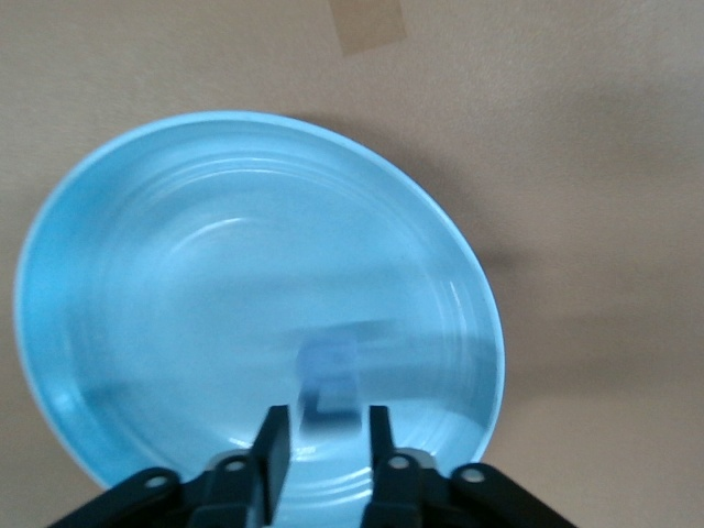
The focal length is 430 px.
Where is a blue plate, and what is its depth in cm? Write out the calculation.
Location: (144, 276)
Opposite edges: (19, 259), (503, 376)
Span in the image = √((503 - 19)² + (376 - 259)²) = 498 px
Real span ≈ 18.9 cm
Depth = focal length × real span / span in the image = 430 × 18.9 / 498 = 16.3 cm
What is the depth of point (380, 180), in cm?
14.8
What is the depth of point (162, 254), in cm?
17.6
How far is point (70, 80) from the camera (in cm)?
16.6
